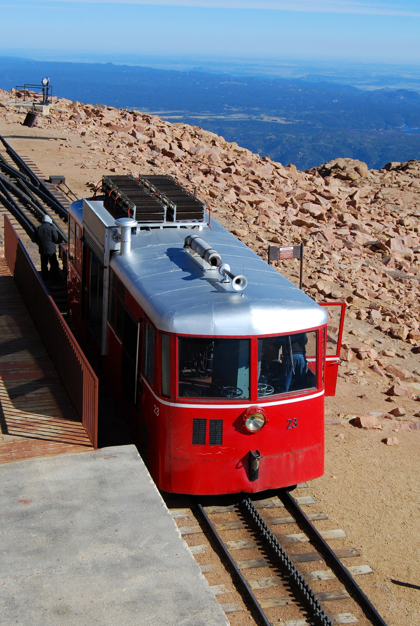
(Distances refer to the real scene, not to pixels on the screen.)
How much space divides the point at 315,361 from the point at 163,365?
193cm

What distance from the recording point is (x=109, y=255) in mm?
9844

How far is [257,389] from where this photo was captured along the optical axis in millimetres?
7832

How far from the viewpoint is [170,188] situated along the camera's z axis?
11664mm

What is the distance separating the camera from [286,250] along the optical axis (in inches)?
570

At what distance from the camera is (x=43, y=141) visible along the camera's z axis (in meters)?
33.5

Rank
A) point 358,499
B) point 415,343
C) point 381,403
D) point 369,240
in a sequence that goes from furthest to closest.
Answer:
point 369,240, point 415,343, point 381,403, point 358,499

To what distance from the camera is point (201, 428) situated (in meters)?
7.86

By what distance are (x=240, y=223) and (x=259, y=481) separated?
16792mm

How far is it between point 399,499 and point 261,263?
4008 millimetres

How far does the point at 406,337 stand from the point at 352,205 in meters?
15.8

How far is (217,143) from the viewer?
1501 inches

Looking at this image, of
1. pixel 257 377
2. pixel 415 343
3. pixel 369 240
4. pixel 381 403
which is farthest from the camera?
pixel 369 240

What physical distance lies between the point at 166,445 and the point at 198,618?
2.61m

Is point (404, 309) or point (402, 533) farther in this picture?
point (404, 309)

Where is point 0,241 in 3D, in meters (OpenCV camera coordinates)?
(-6.19, -2.11, 19.44)

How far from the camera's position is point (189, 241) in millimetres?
9203

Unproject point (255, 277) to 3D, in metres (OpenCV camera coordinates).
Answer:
(0.62, -0.47, 8.88)

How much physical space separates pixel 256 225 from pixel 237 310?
55.3ft

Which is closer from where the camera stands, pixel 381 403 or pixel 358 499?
pixel 358 499

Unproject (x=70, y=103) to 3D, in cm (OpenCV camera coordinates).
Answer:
(-961, -1447, 4544)

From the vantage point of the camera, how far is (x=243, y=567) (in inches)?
301

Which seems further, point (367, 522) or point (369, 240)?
point (369, 240)
